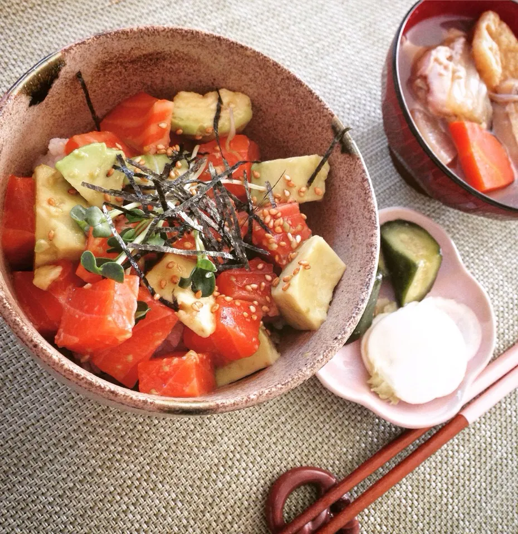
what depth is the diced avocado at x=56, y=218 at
287 millimetres.
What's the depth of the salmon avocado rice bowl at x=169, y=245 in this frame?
306 millimetres.
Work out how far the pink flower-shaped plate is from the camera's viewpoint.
383 millimetres.
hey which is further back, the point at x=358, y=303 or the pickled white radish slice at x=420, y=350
The pickled white radish slice at x=420, y=350.
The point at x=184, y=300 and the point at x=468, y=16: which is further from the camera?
The point at x=468, y=16.
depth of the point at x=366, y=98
405 millimetres.
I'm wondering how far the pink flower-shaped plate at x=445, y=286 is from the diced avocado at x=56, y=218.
195 millimetres.
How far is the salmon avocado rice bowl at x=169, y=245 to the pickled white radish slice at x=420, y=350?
126 millimetres.
